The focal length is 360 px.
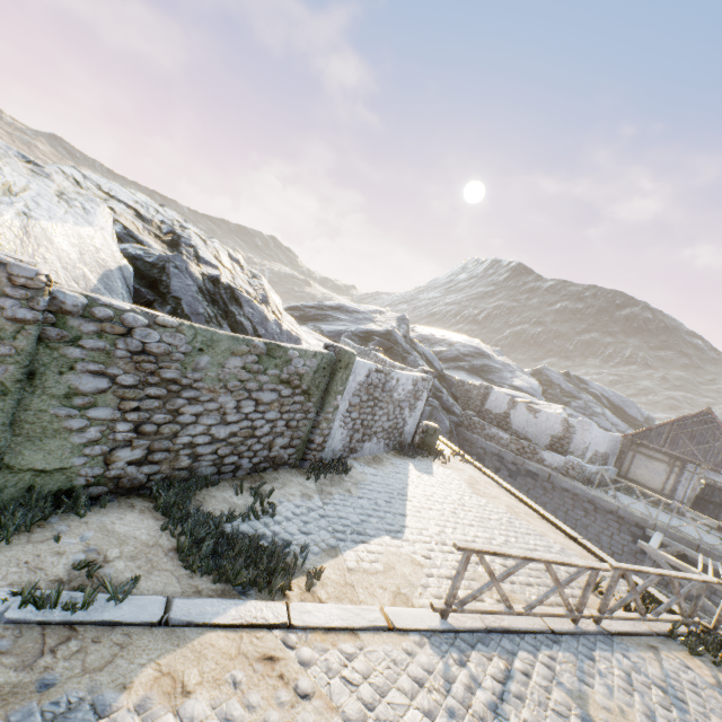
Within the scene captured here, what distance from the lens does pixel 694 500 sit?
2252 centimetres

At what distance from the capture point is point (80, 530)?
4844 mm

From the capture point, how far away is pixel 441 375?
25.3 metres

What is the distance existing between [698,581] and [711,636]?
991 mm

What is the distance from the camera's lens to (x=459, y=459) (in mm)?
15156

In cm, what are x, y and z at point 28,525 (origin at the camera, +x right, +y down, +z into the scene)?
(-418, 206, 454)

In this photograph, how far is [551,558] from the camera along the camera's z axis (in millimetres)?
5945

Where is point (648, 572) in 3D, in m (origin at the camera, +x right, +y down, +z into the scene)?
(5.43, 4.00, 6.83)

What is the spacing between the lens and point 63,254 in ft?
20.8

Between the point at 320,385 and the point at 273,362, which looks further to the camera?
the point at 320,385

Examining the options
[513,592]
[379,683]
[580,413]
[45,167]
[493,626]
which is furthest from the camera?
[580,413]

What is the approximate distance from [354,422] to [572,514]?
1452 cm

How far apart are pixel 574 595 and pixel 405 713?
5.51 metres

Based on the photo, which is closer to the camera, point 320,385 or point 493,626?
point 493,626

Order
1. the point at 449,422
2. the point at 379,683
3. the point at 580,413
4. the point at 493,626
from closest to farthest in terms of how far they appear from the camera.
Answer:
the point at 379,683
the point at 493,626
the point at 449,422
the point at 580,413

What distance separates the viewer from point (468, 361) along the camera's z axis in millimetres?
34438

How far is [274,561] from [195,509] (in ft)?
5.67

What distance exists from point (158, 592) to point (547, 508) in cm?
1970

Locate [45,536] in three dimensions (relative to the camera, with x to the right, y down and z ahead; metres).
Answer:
(-3.99, 2.22, 4.57)

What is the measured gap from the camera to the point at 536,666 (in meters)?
5.22

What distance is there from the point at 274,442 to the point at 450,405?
17.4 meters

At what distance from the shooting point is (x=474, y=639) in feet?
17.5

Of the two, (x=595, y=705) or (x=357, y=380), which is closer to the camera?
(x=595, y=705)
